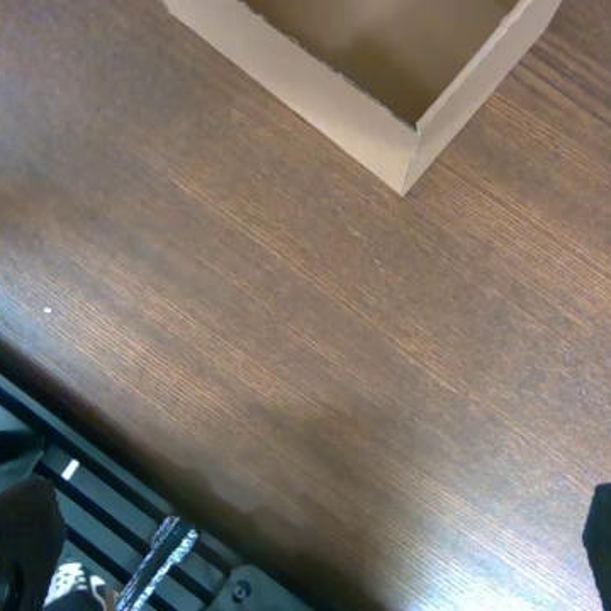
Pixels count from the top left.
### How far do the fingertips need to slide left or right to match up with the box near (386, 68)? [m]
0.035 m to the right.

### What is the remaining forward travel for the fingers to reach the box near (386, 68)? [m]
0.297 m.

